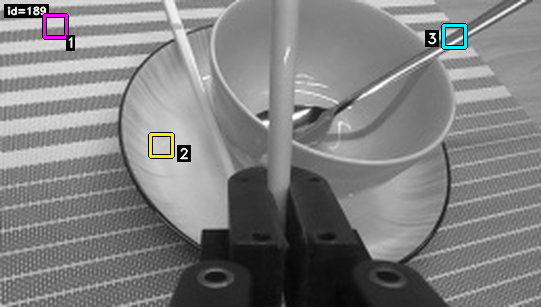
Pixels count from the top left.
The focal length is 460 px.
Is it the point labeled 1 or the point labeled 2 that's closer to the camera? The point labeled 2
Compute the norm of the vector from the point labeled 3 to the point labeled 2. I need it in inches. Roughly 6.4 in
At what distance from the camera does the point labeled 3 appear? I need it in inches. Roughly 9.6 in
